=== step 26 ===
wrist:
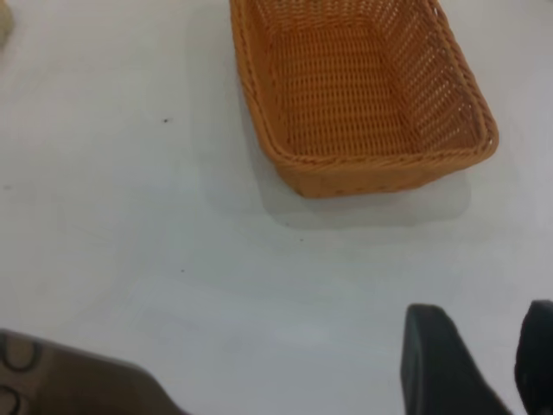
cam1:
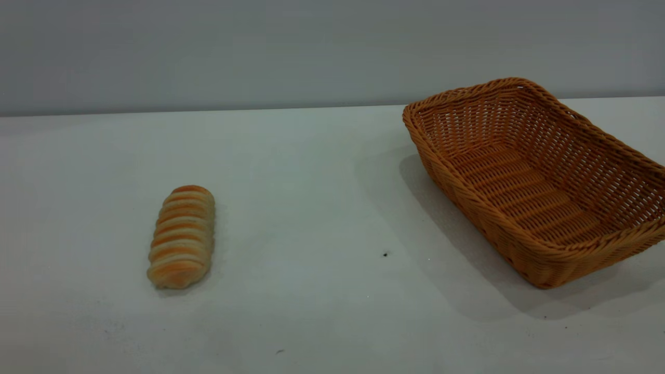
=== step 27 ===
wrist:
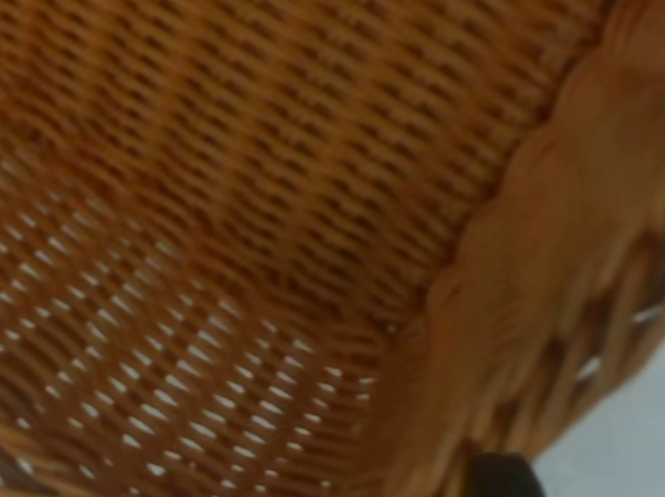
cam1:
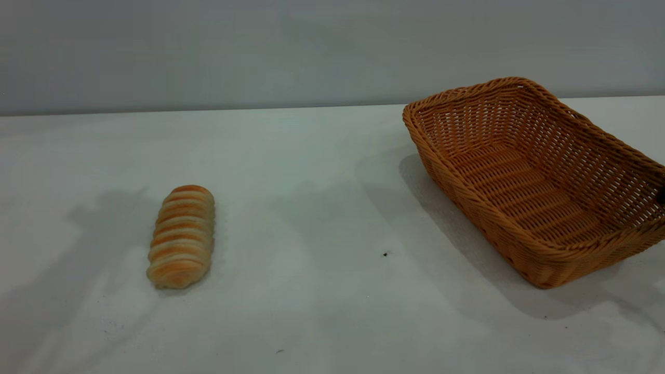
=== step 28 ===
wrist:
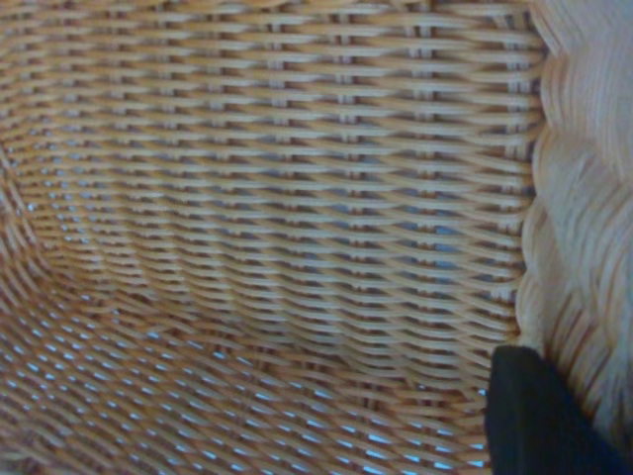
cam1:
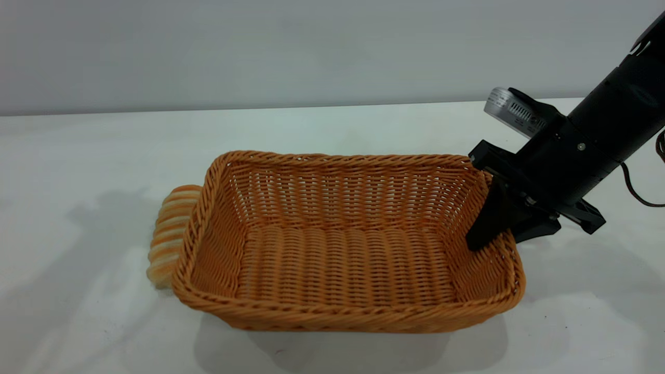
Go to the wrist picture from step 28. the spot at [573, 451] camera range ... 85 mm
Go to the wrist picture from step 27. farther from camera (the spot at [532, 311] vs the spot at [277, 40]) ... The spot at [277, 40]
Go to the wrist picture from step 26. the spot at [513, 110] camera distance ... 560 mm
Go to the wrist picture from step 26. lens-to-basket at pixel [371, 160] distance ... 401 mm
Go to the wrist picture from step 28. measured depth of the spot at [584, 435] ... 89 mm
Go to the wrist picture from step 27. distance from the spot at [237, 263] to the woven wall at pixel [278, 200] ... 21 mm
